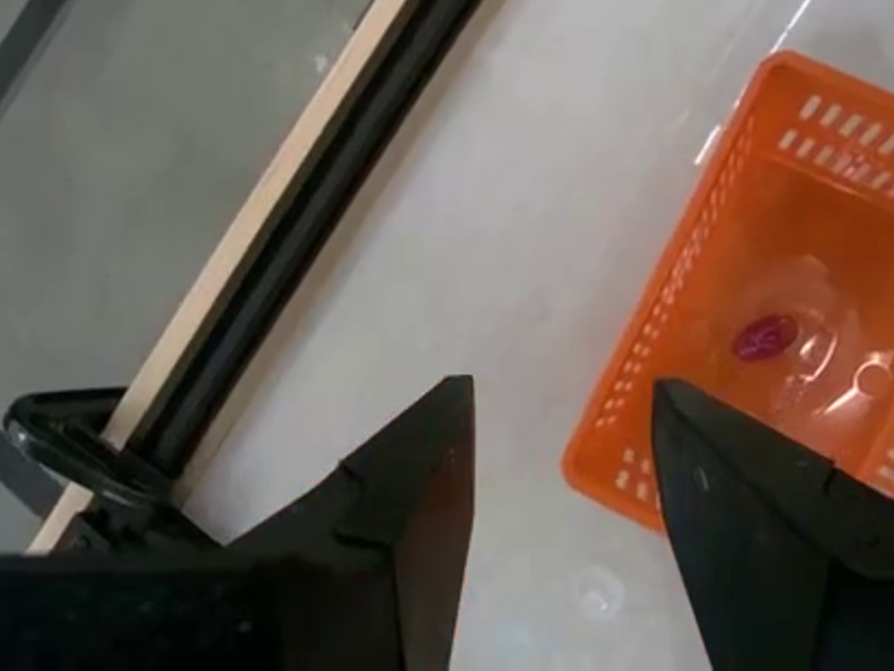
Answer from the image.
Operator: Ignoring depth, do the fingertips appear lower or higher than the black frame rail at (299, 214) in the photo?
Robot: The fingertips are lower in the photo.
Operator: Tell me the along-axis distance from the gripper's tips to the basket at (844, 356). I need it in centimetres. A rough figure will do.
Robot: Roughly 14 cm ahead of the tips.
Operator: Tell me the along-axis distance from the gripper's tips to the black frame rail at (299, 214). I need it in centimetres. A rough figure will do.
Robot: Roughly 19 cm ahead of the tips.
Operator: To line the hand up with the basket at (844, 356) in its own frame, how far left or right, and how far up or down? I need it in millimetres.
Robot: The gripper should go 117 mm to the right and 58 mm down.
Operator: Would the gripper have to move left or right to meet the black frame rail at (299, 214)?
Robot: Pretty sure it's left.
